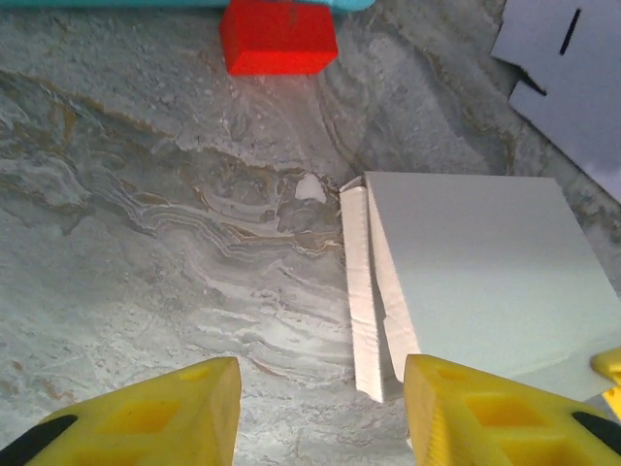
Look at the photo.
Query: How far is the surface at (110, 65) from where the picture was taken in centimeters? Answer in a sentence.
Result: The image puts the surface at (110, 65) at a depth of 19.4 centimetres.
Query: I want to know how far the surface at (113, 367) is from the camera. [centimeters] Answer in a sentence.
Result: The camera is separated from the surface at (113, 367) by 18.9 centimetres.
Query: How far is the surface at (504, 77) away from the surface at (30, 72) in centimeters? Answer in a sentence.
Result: The segment joining the surface at (504, 77) and the surface at (30, 72) has a length of 34.5 centimetres.
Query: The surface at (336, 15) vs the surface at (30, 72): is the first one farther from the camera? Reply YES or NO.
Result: YES
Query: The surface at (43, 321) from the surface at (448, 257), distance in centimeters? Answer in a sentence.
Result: The 3D distance between the surface at (43, 321) and the surface at (448, 257) comes to 21.1 centimetres.
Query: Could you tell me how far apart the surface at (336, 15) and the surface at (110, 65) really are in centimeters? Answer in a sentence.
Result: The actual distance between the surface at (336, 15) and the surface at (110, 65) is close to 14.9 centimetres.
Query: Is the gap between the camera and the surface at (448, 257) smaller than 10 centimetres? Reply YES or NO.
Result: NO
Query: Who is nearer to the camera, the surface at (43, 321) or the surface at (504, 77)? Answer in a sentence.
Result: Between the surface at (43, 321) and the surface at (504, 77), the one closer to the camera is the surface at (43, 321).
